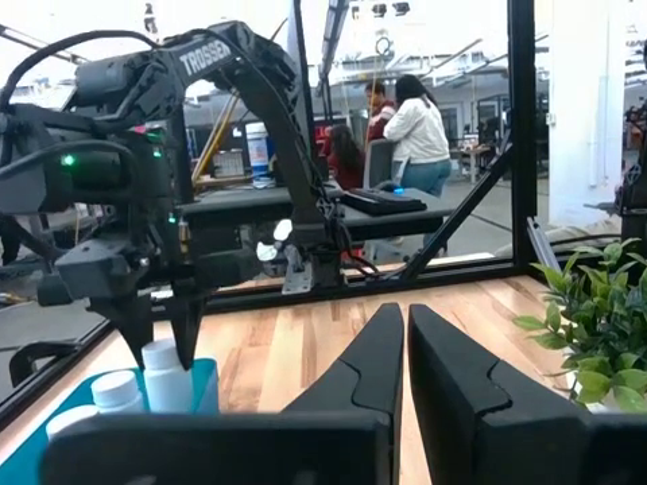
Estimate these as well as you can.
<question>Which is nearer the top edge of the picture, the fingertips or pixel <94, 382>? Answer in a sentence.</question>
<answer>The fingertips are closer to the top edge than pixel <94, 382>.</answer>
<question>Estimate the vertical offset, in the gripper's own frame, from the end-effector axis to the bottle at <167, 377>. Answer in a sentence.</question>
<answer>For the arm to point straight at the bottle at <167, 377>, its up/down shift in the gripper frame is 18.1 cm down.</answer>
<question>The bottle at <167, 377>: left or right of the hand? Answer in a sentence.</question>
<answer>Horizontally, the bottle at <167, 377> is offset from the gripper to the left.</answer>
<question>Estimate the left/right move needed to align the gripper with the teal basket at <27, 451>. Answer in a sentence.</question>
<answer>Compared with the fingertips, the teal basket at <27, 451> sits off to the side by 27.3 cm to the left.</answer>
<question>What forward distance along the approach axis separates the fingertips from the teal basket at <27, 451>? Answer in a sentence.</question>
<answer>In the pointing direction, the distance still to close between the jaws and the teal basket at <27, 451> is 16.3 cm.</answer>
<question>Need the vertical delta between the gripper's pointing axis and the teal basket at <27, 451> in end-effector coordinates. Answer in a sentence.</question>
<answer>To bring the jaws onto the teal basket at <27, 451> vertically in the wrist view, the gripper should travel 20.9 cm down.</answer>
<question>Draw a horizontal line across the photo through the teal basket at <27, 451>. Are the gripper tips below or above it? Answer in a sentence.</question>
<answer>In the photo, the gripper tips are above the teal basket at <27, 451>.</answer>
